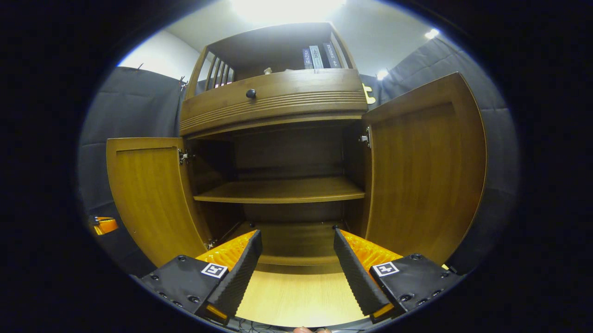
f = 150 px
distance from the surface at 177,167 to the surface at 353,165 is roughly sixty-one centimetres
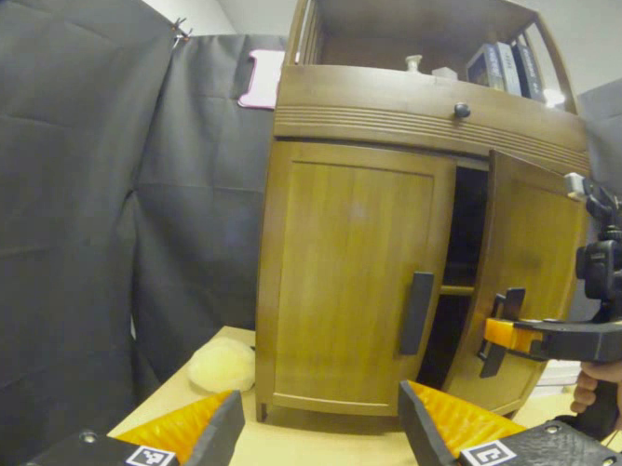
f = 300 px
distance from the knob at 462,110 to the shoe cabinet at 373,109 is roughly fourteen centimetres
